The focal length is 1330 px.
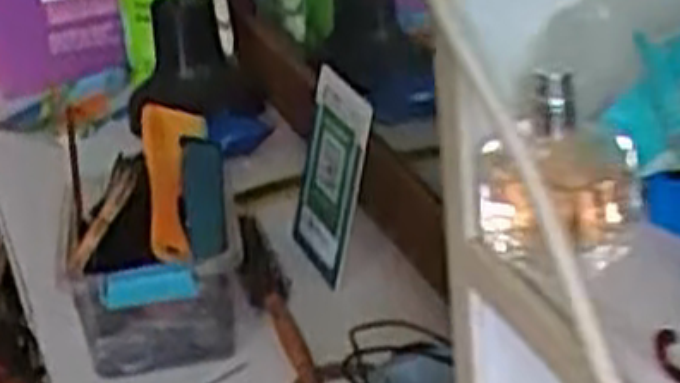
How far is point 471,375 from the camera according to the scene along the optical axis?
1.616 feet

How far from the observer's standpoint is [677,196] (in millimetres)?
439

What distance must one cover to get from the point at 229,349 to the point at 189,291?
119 millimetres

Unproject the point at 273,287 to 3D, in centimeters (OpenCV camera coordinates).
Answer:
(-5.6, 8.1, 112.3)

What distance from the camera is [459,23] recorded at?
43.4 centimetres

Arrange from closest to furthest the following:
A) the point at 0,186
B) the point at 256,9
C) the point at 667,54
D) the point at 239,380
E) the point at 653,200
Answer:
1. the point at 667,54
2. the point at 653,200
3. the point at 239,380
4. the point at 0,186
5. the point at 256,9

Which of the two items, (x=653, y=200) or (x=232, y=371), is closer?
(x=653, y=200)

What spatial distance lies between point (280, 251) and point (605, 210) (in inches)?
33.32

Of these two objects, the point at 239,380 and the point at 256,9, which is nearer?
the point at 239,380

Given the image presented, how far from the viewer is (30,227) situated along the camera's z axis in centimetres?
139.4

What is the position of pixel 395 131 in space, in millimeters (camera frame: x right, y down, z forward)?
(60, -65, 1428)

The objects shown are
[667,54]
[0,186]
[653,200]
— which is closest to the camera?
[667,54]

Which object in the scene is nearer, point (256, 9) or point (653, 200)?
point (653, 200)

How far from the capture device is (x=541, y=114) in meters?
0.429

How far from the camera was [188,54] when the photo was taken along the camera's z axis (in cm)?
158.8

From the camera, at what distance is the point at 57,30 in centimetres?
170.7

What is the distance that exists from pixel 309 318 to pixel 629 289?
29.17 inches

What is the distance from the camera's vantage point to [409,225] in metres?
1.213

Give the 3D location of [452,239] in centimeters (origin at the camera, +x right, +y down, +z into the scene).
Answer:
(4.0, 1.7, 47.1)

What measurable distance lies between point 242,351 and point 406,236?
0.681 ft

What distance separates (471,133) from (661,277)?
7.6cm

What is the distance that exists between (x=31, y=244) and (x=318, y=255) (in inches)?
11.88

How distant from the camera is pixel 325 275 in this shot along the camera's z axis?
121.8cm
